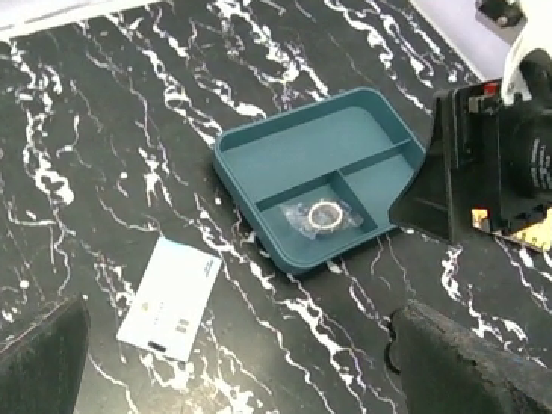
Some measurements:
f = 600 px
Which is farther out, point (79, 49) or point (345, 370)? -> Probably point (79, 49).
What distance is point (24, 83) from the camera at in cm? -> 56.8 cm or so.
the depth at point (24, 145) in cm? -> Maybe 53.3 cm.
Say the depth of point (292, 169). Measure in cm. -> I'd say 60.5 cm.
How far from the camera would you say point (413, 47) is in cm? -> It's about 76.5 cm away.
For this image, determine the depth of point (412, 340). Measure in cm. -> It's roughly 13.6 cm from the lens.
